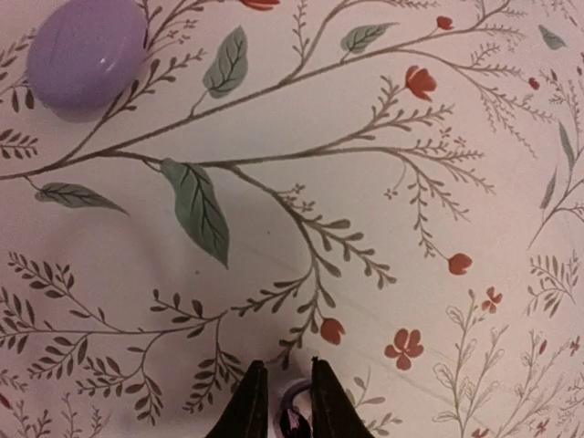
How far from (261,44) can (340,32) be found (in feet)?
0.11

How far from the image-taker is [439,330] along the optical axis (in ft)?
0.35

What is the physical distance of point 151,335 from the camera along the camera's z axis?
3.75 inches

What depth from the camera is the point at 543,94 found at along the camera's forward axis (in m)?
0.12

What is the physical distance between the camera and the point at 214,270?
0.10 m

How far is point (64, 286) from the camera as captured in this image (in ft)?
0.30

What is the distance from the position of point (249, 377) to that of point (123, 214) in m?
0.07

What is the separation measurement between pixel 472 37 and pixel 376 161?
8.9 cm

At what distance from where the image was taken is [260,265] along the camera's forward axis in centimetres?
10.1

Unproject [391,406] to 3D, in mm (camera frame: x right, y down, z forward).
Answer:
(41, 77, 104)

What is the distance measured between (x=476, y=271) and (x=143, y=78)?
0.492 feet

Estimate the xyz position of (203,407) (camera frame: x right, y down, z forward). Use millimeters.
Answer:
(-32, 70, 96)

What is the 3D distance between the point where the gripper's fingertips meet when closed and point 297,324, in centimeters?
1.7

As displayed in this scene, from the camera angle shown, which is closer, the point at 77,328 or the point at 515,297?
the point at 77,328

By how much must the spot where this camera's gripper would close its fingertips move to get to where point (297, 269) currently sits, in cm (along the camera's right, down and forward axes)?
(0.2, -3.4, 0.8)

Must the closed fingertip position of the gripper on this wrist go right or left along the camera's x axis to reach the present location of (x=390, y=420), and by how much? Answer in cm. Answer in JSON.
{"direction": "right", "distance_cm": 4.1}

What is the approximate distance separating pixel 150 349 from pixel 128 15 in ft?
0.39

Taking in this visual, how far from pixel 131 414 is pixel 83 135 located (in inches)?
4.22

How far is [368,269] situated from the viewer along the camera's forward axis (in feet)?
0.34

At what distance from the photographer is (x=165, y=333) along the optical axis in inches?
3.77

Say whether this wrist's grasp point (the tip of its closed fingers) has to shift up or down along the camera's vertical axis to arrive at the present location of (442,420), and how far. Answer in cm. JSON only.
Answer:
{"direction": "down", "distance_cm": 4.0}

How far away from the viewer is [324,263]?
0.339ft

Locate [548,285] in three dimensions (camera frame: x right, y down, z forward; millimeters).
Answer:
(130, 35, 116)
